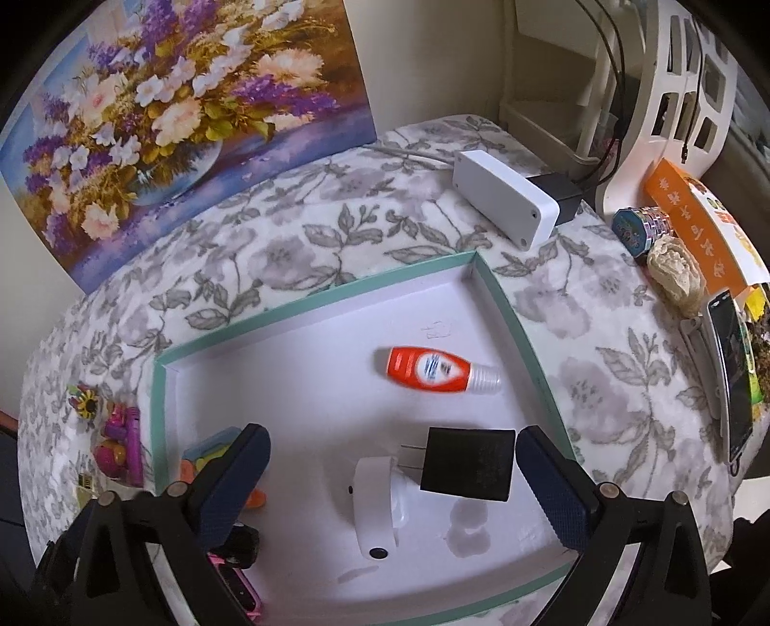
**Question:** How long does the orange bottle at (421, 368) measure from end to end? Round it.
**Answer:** approx. 7 centimetres

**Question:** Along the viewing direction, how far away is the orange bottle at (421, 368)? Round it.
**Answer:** approx. 18 centimetres

